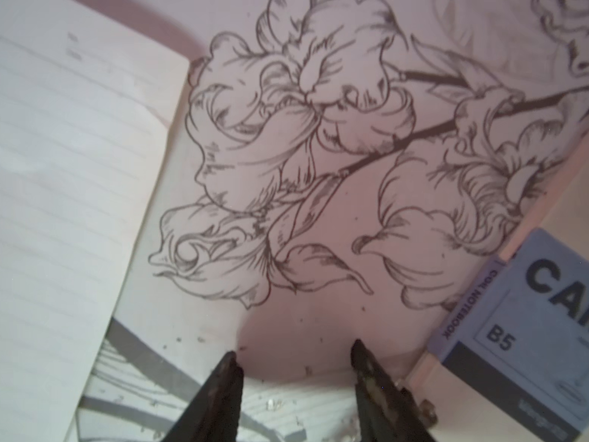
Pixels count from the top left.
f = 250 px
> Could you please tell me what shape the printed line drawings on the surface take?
Flowers with curling petals
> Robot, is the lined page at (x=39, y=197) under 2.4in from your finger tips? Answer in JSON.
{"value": false}
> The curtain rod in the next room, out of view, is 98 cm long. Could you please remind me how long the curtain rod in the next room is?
98 cm
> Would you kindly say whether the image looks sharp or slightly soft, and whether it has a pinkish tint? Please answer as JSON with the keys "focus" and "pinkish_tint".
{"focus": "slightly soft", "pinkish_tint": true}
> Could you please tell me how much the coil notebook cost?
I can't tell from the photo.
